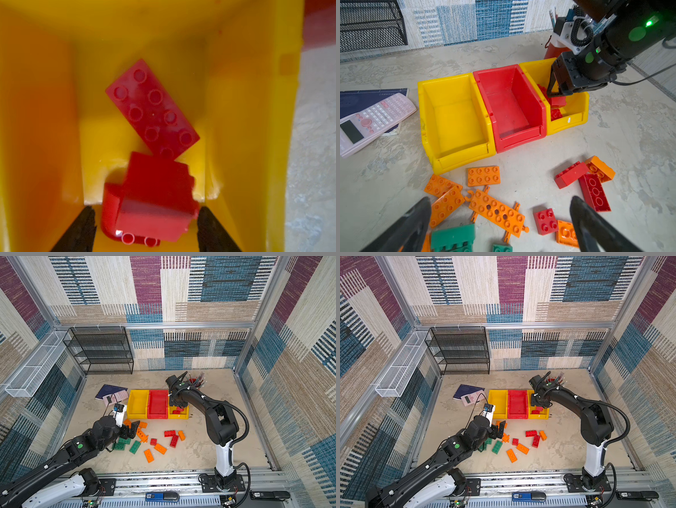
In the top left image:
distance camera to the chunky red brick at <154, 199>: 4 inches
